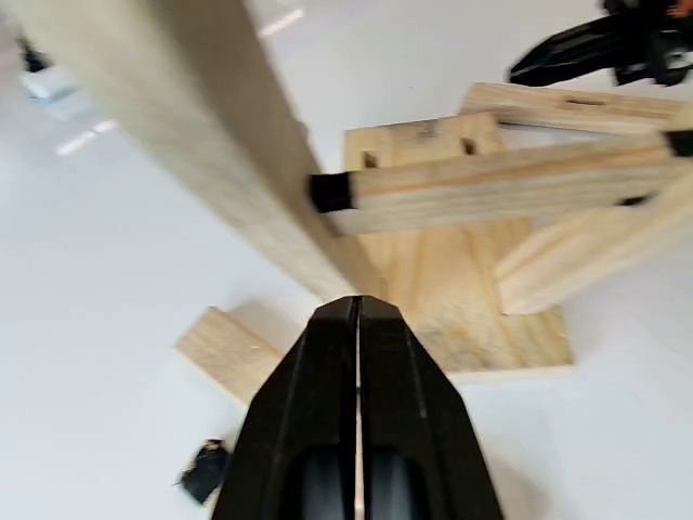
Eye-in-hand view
| dist the short crossbar seen at (498, 183) to the surface at (209, 361) | 18.3 cm |
| camera depth of the short crossbar seen at (498, 183) | 10.1 cm |
| the surface at (2, 324) z distance from camera | 25.3 cm |
